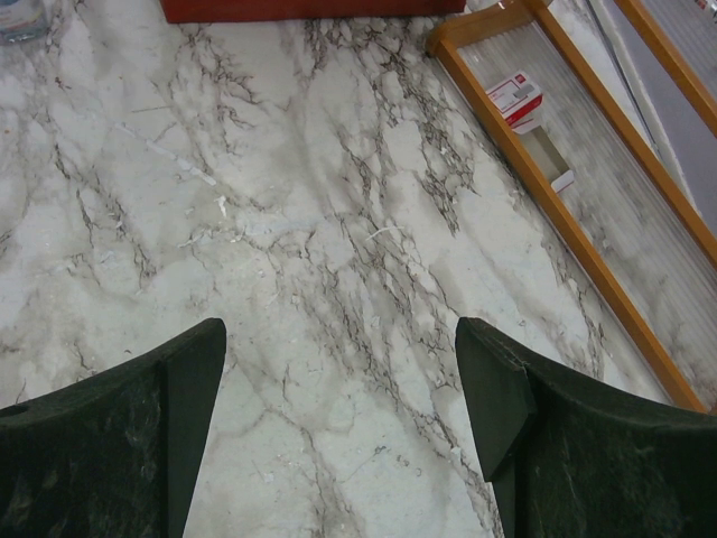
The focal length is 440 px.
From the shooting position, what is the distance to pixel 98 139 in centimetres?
34.1

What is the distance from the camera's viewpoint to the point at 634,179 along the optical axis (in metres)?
0.514

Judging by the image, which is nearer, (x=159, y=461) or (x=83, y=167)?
(x=159, y=461)

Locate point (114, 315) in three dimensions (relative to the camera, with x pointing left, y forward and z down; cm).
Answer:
(17.3, 30.8, 3.1)

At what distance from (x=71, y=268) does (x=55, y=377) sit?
75 millimetres

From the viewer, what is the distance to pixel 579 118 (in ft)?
1.693

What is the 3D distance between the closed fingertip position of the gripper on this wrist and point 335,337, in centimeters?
20.6

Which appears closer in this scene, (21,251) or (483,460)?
(483,460)

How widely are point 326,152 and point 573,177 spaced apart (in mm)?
260

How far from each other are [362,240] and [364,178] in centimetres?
6.1

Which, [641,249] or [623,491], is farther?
[641,249]

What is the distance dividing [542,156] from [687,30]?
15.0 cm

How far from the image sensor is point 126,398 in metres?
0.084

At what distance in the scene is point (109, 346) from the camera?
30.1 centimetres

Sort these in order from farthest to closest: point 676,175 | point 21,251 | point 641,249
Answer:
point 676,175
point 641,249
point 21,251

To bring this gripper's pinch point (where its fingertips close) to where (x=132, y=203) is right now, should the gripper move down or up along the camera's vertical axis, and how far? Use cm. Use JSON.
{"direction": "up", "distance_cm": 7.0}

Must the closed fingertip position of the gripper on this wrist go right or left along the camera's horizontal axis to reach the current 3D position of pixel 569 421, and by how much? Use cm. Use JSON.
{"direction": "right", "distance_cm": 4.2}

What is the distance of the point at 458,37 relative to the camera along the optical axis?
0.468m

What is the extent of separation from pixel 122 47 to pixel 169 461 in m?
0.387

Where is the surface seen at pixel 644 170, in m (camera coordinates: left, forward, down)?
(-0.337, 0.517, -0.119)

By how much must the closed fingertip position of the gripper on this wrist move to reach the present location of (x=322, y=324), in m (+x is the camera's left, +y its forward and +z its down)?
(0.024, 0.203, 0.024)

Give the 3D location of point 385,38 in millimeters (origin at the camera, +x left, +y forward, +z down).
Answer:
(-27, 462, -245)

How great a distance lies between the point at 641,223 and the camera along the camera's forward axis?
0.497 metres

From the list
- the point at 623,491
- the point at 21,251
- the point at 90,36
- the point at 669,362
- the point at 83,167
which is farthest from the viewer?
the point at 669,362

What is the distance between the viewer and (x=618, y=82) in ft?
1.853

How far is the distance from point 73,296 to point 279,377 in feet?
0.507

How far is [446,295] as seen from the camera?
15.50 inches
